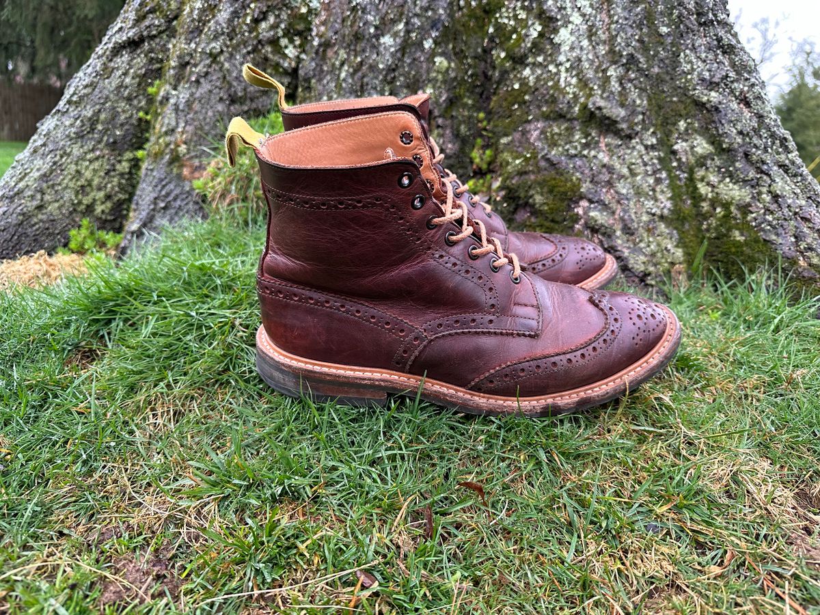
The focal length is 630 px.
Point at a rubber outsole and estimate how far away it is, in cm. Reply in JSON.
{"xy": [447, 394], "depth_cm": 46.9}
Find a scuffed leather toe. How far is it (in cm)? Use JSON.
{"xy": [590, 355], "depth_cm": 47.3}
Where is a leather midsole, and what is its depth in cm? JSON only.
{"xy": [467, 394], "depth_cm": 47.0}
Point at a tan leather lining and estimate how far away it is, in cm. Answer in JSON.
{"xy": [350, 143], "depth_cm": 42.1}
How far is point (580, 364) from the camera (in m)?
0.471
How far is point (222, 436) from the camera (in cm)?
45.6
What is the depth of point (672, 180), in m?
0.656
